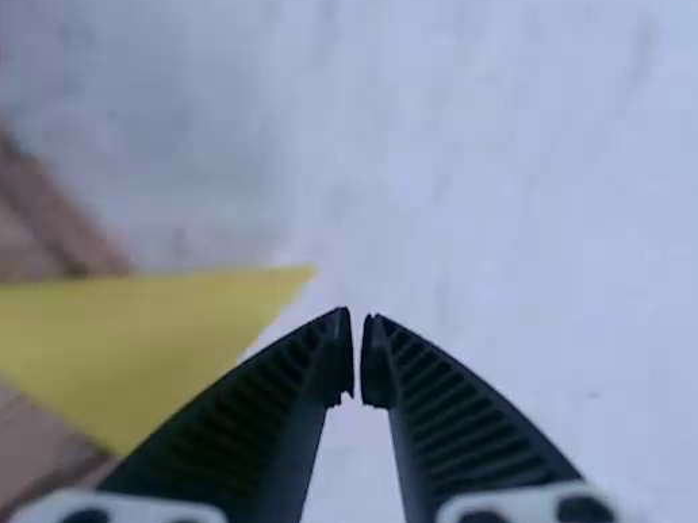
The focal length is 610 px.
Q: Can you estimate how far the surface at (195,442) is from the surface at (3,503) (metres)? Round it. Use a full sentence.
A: The 3D distance between the surface at (3,503) and the surface at (195,442) comes to 0.11 m.
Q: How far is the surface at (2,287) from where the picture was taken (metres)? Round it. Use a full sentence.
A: The estimated depth of the surface at (2,287) from the camera is 0.16 m.
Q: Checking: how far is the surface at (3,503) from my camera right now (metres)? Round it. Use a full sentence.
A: The estimated depth of the surface at (3,503) from the camera is 0.17 m.
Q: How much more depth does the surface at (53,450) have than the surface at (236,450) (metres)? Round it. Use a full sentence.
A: The camera's distance to the surface at (53,450) is greater than its distance to the surface at (236,450) by 0.08 m.
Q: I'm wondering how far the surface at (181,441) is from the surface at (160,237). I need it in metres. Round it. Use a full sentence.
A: The direct distance between the surface at (160,237) and the surface at (181,441) works out to 0.08 m.
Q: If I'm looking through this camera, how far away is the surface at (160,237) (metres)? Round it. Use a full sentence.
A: Judging by eye, the surface at (160,237) is 0.16 m from the camera.
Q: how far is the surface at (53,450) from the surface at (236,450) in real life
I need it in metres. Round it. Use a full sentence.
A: The actual distance between the surface at (236,450) and the surface at (53,450) is close to 0.10 m.
